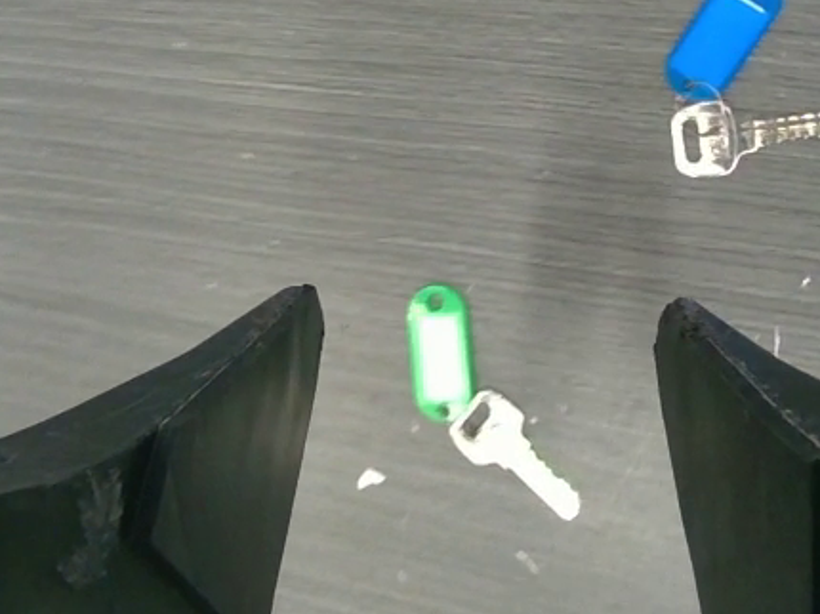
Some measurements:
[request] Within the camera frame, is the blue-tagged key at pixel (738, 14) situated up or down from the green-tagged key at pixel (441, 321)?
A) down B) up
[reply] B)
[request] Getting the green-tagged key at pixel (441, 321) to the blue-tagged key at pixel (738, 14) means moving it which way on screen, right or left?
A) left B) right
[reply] B)
